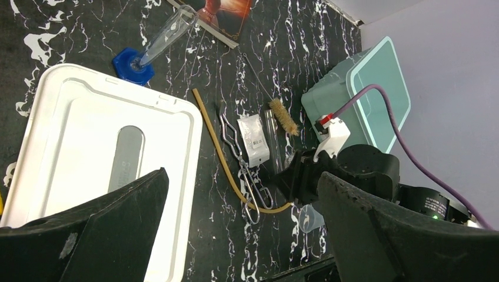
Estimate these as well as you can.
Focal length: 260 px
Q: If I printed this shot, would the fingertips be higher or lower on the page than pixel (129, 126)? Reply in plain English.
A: In the shot, the fingertips appear lower than pixel (129, 126).
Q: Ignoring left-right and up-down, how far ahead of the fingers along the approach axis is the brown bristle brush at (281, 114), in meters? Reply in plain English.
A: The along-axis distance from the fingertips to the brown bristle brush at (281, 114) works out to 0.312 meters.
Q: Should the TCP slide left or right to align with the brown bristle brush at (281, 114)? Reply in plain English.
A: Relative to the gripper, the brown bristle brush at (281, 114) is on the right.
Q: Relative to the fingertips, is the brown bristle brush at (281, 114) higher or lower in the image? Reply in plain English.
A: In the image, the brown bristle brush at (281, 114) appears higher than the fingertips.
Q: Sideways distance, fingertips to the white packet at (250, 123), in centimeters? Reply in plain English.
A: Lining my fingers up with the white packet at (250, 123) takes a sideways move of 1.3 centimeters to the right.
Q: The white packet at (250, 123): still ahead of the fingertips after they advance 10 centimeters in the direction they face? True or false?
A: true
